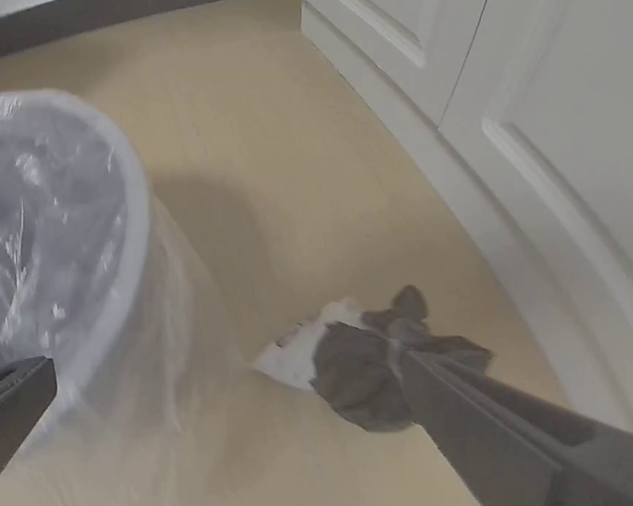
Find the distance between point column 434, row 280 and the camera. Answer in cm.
43.0
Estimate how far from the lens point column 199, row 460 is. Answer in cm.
31.3
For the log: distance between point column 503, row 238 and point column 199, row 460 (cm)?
36.6
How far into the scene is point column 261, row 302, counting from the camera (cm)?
39.2
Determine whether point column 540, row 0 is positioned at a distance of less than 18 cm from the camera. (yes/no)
No.
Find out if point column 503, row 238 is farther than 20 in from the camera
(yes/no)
No.
